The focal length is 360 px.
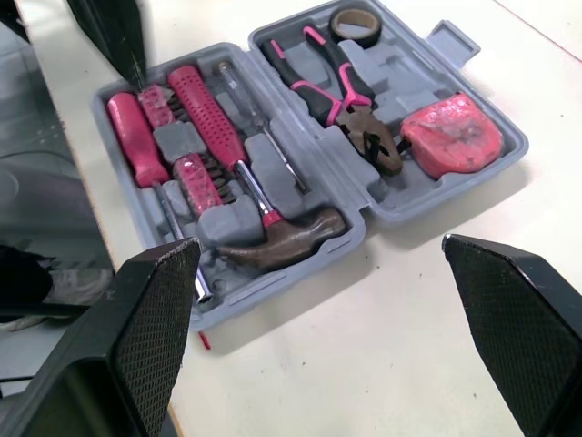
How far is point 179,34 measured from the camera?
0.317 meters

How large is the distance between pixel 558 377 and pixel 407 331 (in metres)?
0.138

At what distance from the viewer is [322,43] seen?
28.3 cm

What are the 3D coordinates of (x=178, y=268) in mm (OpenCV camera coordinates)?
(-27, 11, 86)

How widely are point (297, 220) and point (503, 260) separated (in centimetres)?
15.1

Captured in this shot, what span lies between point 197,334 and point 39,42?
31.6cm

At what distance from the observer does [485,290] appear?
0.081m

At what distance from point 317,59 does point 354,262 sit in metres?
0.171

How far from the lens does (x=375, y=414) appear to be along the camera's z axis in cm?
17.8

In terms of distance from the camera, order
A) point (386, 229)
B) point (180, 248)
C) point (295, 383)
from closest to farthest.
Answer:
point (180, 248), point (295, 383), point (386, 229)

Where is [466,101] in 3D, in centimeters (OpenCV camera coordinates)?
(12.2, -8.3, 24.4)

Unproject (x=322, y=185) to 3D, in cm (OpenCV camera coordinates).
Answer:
(1.9, -2.3, 22.3)

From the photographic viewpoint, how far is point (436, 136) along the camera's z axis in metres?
0.230

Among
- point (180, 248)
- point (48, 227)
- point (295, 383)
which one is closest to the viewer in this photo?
point (180, 248)

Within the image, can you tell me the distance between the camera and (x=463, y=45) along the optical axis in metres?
0.257

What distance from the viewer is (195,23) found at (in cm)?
32.3

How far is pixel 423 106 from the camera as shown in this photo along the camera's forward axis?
9.88 inches

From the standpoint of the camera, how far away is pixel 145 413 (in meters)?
0.064

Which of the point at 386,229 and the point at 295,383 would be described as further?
the point at 386,229

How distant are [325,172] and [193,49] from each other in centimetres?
17.9

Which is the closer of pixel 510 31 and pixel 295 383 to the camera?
pixel 295 383

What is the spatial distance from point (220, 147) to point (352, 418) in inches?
7.05
